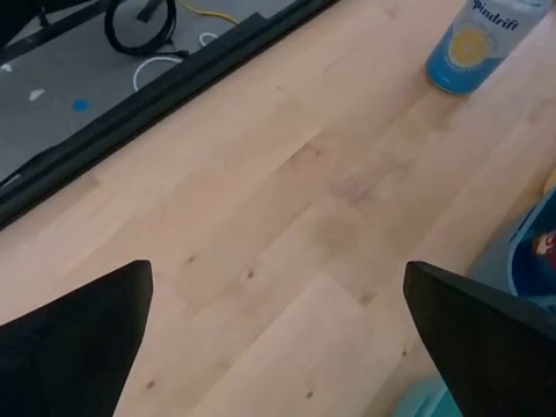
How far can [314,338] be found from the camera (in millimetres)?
300

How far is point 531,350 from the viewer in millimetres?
69

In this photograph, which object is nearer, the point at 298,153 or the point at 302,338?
the point at 302,338

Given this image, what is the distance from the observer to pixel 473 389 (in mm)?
83

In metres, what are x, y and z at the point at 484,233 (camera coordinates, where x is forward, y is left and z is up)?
(0.367, -0.195, -0.024)

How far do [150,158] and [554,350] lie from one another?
32.9 centimetres

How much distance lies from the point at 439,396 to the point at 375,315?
0.09 meters

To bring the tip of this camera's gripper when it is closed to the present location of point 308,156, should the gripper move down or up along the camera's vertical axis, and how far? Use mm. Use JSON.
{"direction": "up", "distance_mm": 70}

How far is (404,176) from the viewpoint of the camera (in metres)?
0.38

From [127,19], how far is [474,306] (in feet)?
5.87

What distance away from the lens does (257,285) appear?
310mm

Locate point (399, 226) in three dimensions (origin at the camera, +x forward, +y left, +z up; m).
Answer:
(0.355, -0.111, -0.017)

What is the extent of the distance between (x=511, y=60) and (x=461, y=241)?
266 millimetres

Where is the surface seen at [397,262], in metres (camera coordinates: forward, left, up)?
(0.340, -0.106, -0.048)

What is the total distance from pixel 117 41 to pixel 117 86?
0.526 ft

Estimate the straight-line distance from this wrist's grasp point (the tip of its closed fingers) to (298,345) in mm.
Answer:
206

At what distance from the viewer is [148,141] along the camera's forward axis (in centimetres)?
34.7

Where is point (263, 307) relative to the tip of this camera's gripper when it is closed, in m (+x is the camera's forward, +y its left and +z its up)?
(0.194, 0.015, -0.060)

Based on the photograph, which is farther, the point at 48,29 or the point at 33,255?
the point at 48,29

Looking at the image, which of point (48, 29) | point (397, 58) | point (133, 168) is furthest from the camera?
point (48, 29)

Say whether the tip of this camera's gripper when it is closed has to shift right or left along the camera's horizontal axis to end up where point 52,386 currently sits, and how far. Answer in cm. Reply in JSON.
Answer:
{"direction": "left", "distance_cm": 3.9}

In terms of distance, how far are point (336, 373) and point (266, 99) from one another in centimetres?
26.6

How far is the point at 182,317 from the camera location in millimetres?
290

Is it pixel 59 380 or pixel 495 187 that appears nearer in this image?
pixel 59 380

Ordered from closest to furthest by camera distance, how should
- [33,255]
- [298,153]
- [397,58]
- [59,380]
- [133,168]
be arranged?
[59,380] < [33,255] < [133,168] < [298,153] < [397,58]

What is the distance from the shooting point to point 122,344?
0.273ft

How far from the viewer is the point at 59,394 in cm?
6.0
